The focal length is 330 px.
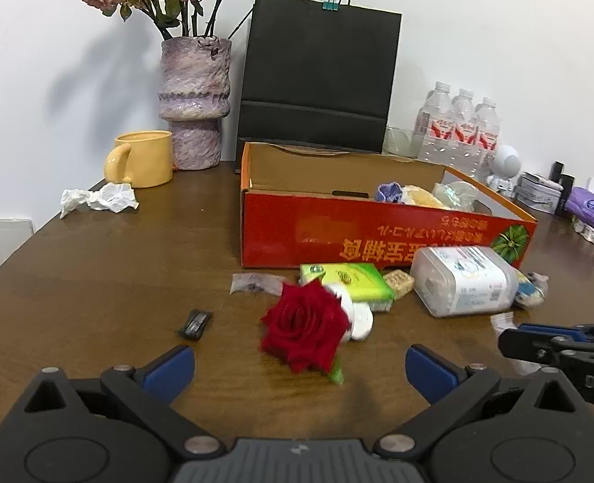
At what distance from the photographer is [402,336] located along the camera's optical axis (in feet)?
0.764

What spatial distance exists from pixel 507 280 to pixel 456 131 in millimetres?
487

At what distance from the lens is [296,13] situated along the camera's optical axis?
0.470m

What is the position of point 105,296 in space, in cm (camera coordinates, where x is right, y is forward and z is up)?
(-15.7, 23.7, -4.3)

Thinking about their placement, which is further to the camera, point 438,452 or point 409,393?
point 409,393

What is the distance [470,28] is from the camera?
56.1 cm

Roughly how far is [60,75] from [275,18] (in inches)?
19.76

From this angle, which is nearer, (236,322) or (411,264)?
(236,322)

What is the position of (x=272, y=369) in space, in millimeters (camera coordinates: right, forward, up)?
(-15, 195, -79)

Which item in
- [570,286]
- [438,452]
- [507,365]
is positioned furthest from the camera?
[570,286]

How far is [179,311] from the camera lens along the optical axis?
0.768ft

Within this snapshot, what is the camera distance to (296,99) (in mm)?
530

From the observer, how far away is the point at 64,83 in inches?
21.87

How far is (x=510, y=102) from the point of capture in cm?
64.0

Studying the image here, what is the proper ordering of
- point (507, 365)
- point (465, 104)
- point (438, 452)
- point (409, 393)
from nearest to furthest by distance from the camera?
1. point (438, 452)
2. point (409, 393)
3. point (507, 365)
4. point (465, 104)

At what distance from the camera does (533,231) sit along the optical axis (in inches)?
12.44

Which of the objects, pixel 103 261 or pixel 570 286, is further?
pixel 570 286

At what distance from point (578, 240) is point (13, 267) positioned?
0.948 metres

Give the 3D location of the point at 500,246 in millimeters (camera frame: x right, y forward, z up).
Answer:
(224, 318, -2)

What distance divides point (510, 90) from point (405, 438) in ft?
2.818

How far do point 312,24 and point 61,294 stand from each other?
1.744ft

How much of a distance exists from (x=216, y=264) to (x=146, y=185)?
0.258 metres

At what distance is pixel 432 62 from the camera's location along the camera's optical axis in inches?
23.74
